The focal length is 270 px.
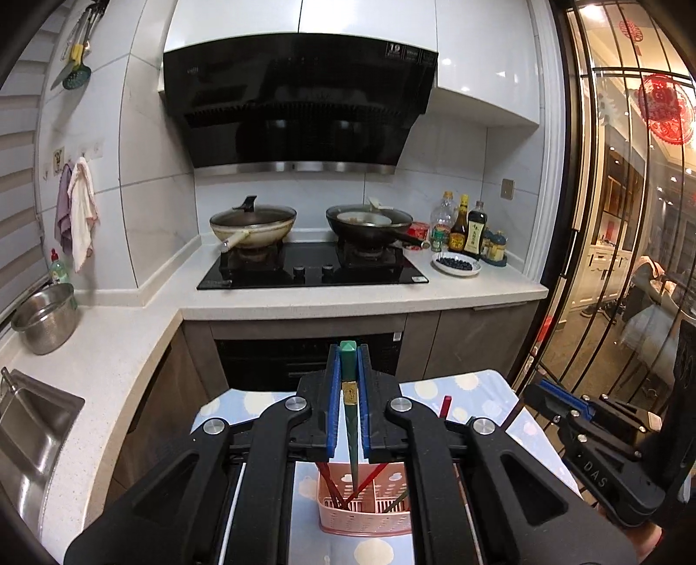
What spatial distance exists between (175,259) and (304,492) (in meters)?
0.906

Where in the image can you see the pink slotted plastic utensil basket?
(366,517)

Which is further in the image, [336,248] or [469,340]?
[336,248]

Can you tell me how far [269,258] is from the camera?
959 millimetres

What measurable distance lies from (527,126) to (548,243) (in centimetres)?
53.6

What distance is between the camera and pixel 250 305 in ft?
2.275

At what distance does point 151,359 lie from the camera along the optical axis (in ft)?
1.520

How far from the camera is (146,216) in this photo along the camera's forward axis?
2.121 feet

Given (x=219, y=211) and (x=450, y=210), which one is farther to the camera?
(x=450, y=210)

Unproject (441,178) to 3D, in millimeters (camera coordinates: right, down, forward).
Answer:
(466, -523, 1220)

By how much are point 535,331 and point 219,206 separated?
156.8 cm

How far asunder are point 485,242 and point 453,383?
32.08 inches

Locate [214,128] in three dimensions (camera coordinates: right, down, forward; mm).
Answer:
(-514, -589, 807)

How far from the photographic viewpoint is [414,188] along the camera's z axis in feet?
4.011

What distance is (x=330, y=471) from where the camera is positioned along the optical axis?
24.8 centimetres

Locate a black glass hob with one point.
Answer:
[313, 272]

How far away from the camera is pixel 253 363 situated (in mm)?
794

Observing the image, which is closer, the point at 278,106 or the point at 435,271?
the point at 278,106

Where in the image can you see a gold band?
(350, 393)

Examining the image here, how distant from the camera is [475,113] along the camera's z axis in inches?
35.95
